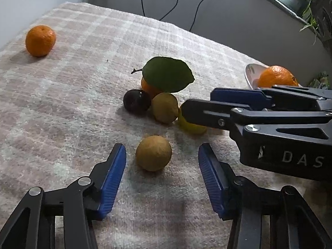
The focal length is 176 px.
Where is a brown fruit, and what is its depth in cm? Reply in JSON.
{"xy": [154, 153], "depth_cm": 11.5}
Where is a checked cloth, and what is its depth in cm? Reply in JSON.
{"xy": [51, 112], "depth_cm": 12.7}
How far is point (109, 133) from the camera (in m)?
0.13
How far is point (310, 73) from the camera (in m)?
0.73
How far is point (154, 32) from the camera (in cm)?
29.5
